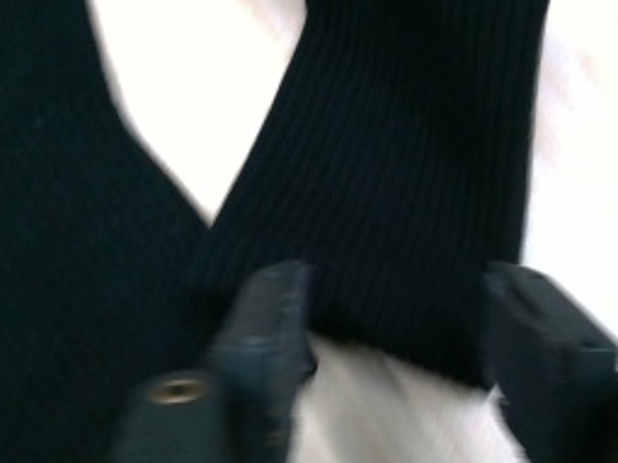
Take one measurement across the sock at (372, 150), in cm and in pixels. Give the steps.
Real size ≈ 6.9 cm
Opposite edges: (266, 126), (526, 187)
Size in pixels = sqrt((526 - 266)^2 + (187 - 126)^2) = 267 px
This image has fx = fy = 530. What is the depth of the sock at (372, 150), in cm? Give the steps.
Depth = focal length * real size / size in pixels = 530 * 6.9 / 267 = 13.7 cm
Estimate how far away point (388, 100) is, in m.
0.139
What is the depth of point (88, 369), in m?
0.106
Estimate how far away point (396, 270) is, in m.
0.116
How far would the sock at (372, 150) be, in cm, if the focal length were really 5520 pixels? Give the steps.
Depth = focal length * real size / size in pixels = 5520 * 6.9 / 267 = 142.7 cm
